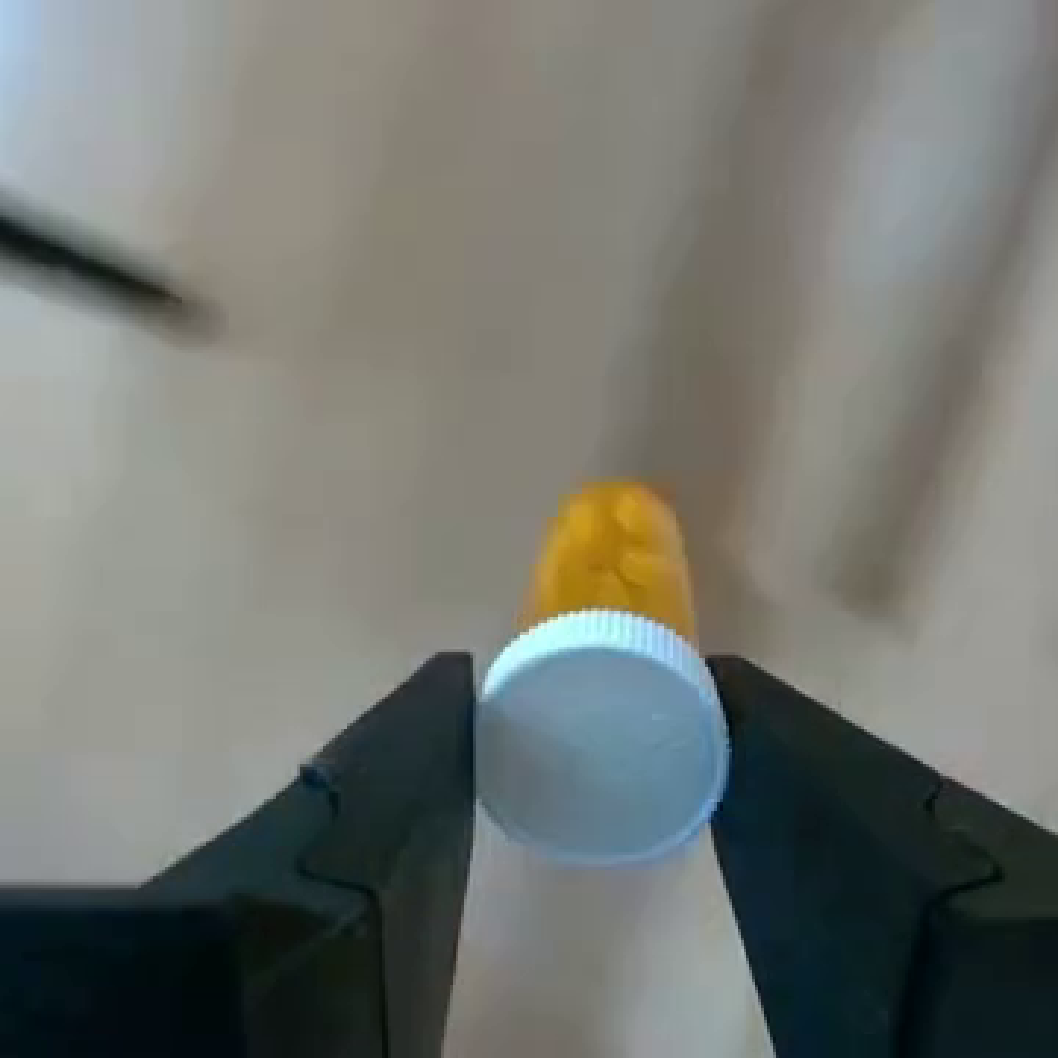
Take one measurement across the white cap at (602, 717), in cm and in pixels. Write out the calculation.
Actual size ≈ 2.5 cm
Opposite edges: (602, 612), (602, 865)
Size in pixels = 865 - 612 = 253 px
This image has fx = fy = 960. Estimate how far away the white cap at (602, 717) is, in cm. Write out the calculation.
Distance = focal length · actual size / size in pixels = 960 · 2.5 / 253 = 9.5 cm
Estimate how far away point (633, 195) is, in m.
0.254
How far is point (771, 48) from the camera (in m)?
0.246
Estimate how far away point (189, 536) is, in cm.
28.0
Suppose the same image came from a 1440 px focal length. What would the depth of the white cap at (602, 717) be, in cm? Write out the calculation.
Distance = focal length · actual size / size in pixels = 1440 · 2.5 / 253 = 14.2 cm
